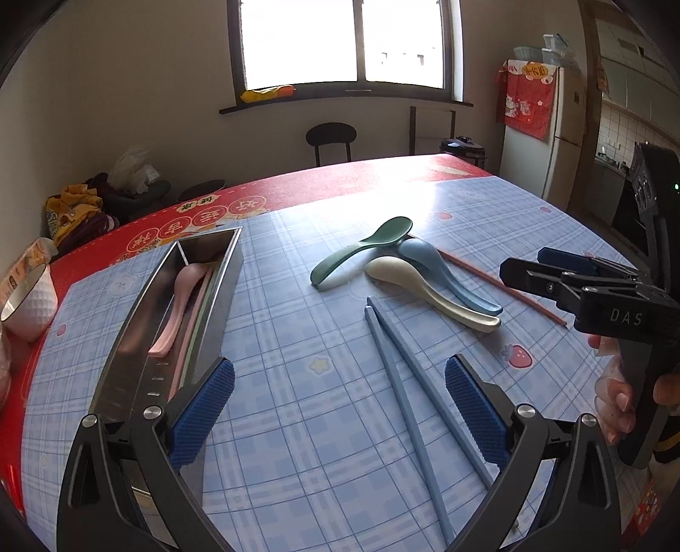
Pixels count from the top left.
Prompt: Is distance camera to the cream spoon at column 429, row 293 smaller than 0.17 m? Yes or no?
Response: no

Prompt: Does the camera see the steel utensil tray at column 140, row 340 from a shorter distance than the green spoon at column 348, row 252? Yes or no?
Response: yes

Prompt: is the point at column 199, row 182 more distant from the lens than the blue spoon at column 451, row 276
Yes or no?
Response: yes

